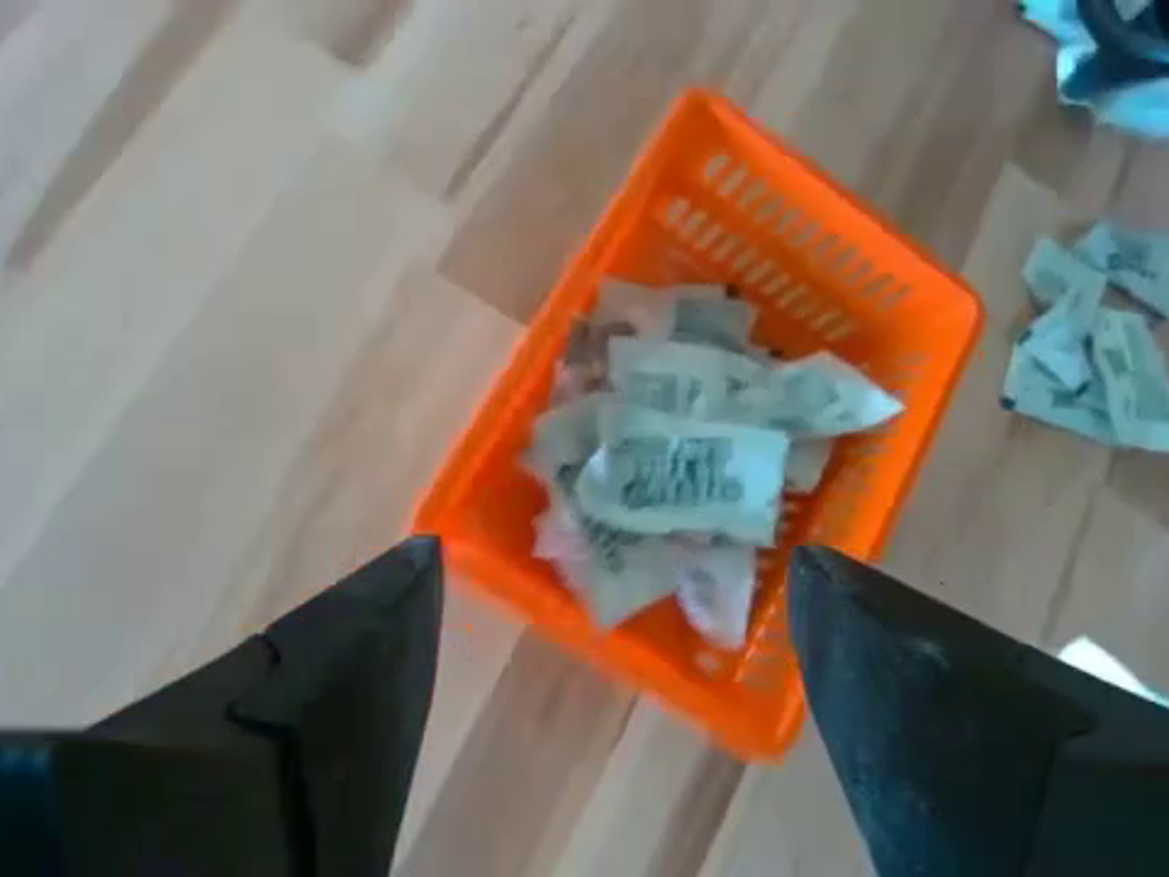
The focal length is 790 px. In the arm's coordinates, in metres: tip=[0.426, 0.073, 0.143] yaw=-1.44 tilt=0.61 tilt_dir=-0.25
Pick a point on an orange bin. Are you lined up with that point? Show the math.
Orange bin: pixel (726, 215)
Going straight down, the gripper lands at: (509, 600)
Error right in the picture ≈ 0.074 m
Error up in the picture ≈ 0.122 m
Picture right, in the arm's axes = (cos(yaw), sin(yaw)) = (cos(-1.44), sin(-1.44)) = (0.130, -0.991)
Picture up, in the arm's axes = (-sin(yaw), cos(yaw)) = (0.991, 0.130)
Move = error right × picture right + error up × picture up = 0.074 × (0.130, -0.991) + 0.122 × (0.991, 0.130) = (0.131, -0.057) m
Target = tip + move = (0.426, 0.073) + (0.131, -0.057) = (0.557, 0.016) m
Distance to move = √(0.131² + (-0.057)²) = 0.143 m
Lined up (within 0.02 m)? 0.143 ≥ 0.02, so no
